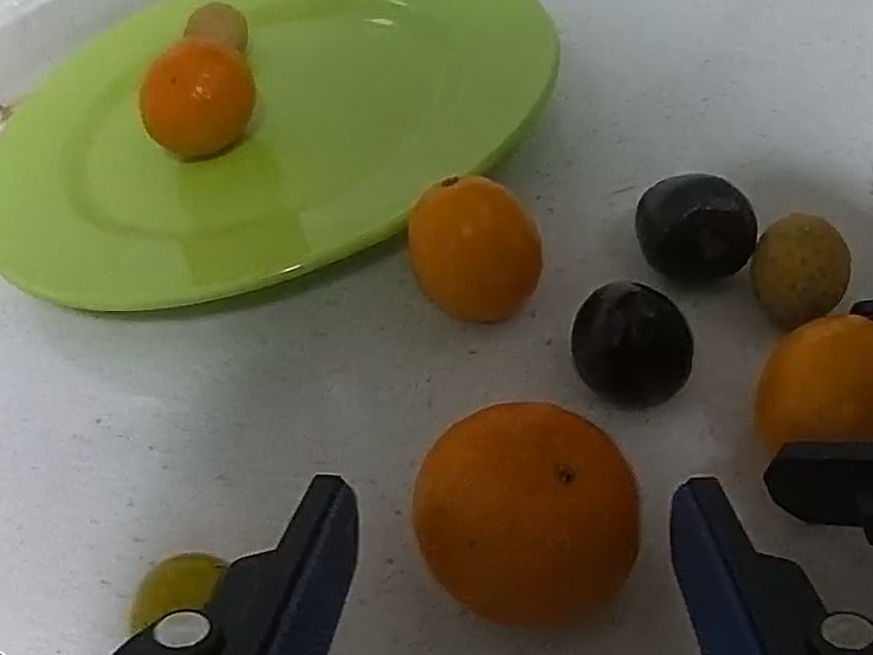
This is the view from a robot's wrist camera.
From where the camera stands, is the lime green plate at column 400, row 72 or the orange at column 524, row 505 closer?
the orange

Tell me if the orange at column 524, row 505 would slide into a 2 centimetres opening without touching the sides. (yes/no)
no

